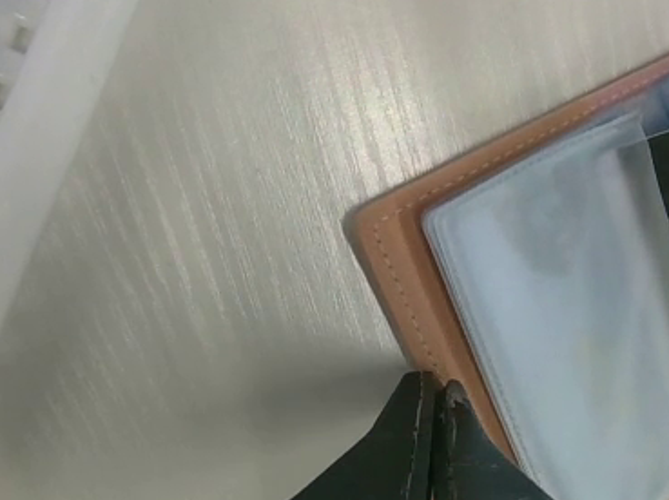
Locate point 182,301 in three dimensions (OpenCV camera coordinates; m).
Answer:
(-0.027, 0.010, 0.132)

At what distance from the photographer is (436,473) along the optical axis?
93 mm

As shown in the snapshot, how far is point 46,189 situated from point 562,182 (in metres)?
0.096

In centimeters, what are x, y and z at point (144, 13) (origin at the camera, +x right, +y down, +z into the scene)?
(-3.1, -3.9, 12.6)

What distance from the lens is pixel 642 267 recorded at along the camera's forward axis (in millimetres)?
149

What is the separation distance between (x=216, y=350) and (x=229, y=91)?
4.7cm

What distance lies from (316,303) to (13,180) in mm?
55

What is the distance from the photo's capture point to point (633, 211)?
14.7 centimetres

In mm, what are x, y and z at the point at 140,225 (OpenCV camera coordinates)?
(-33, -4, 129)

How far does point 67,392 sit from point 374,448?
2.32 inches

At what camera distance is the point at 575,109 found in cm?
14.6

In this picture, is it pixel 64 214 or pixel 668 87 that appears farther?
pixel 668 87

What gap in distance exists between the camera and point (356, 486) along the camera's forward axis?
86 mm

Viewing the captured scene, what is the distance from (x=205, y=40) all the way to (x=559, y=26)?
7.2 centimetres

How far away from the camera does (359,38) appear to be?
13.6cm

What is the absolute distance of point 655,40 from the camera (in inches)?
6.05

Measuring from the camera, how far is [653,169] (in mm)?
145

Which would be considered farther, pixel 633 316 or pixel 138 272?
pixel 633 316

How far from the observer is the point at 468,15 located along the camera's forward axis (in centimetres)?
14.1

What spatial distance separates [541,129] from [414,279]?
4.1 cm

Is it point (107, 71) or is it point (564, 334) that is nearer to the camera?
point (107, 71)
